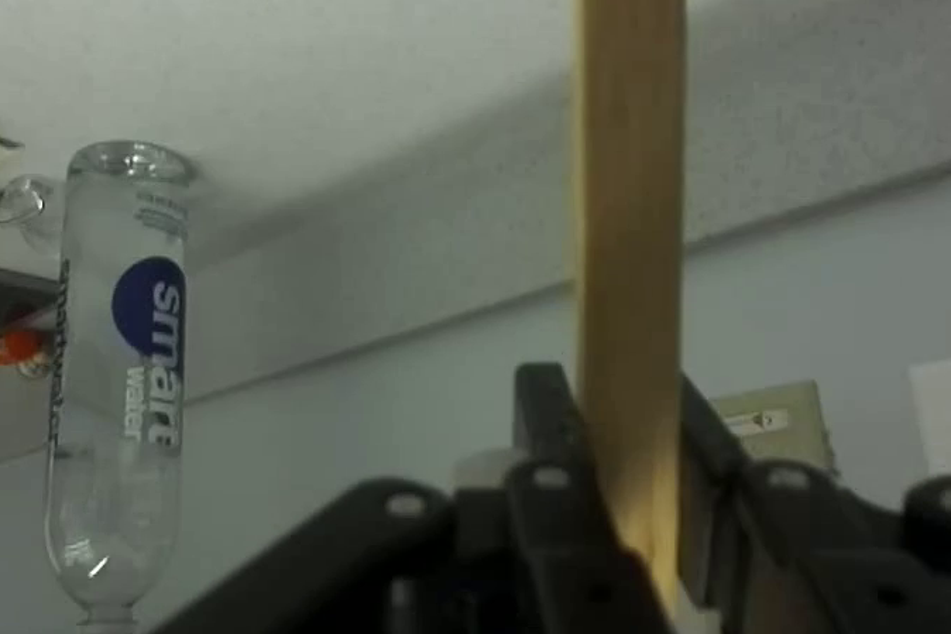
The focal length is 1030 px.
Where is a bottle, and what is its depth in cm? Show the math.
Position in the image: (117, 345)
Edges: (53, 394), (181, 401)
Apparent size = √((181 - 53)² + (401 - 394)²) = 128 px
Real size ≈ 6.9 cm
Distance = focal length × real size / apparent size = 1030 × 6.9 / 128 = 55.5 cm
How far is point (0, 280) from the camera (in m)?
0.83
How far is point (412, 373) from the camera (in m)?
0.64
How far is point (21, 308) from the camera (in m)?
0.90
